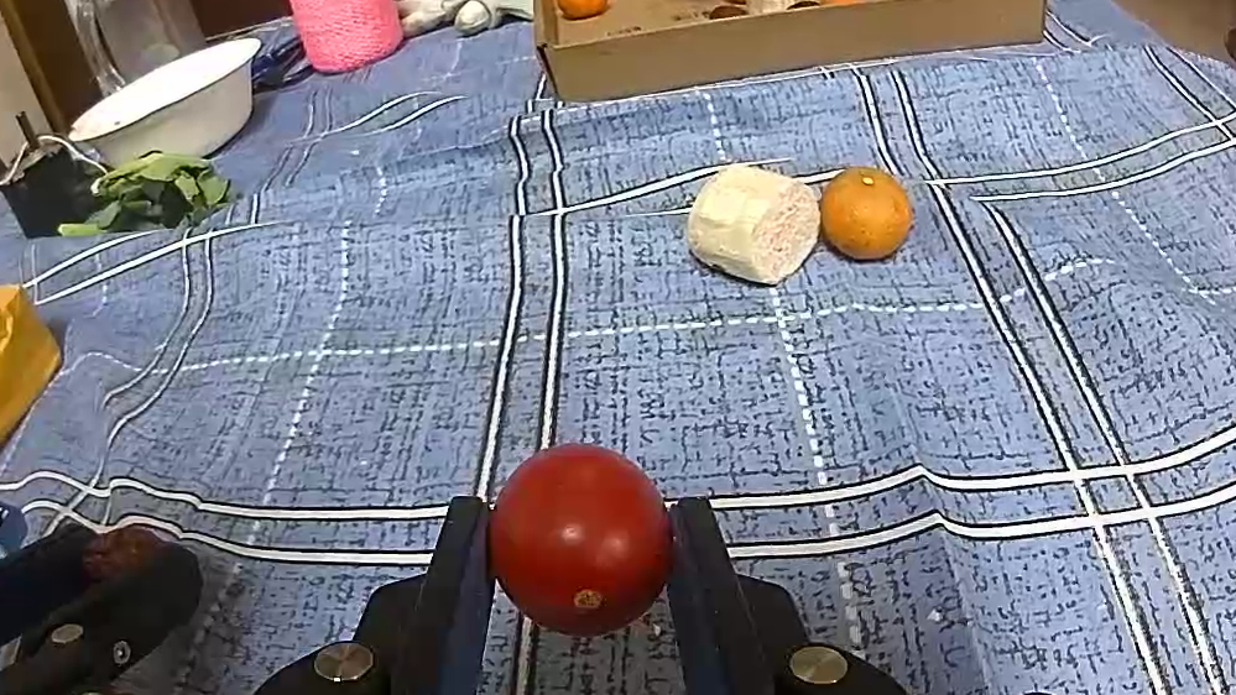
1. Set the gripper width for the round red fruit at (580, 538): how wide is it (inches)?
Just about 1.0 in.
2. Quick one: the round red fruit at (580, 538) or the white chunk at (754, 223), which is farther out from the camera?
My answer is the white chunk.
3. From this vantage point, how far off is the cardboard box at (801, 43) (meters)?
It's about 0.364 m away.
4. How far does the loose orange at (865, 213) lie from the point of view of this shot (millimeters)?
It's 228 mm away.
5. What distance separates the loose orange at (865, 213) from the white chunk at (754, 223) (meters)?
It's about 0.037 m.
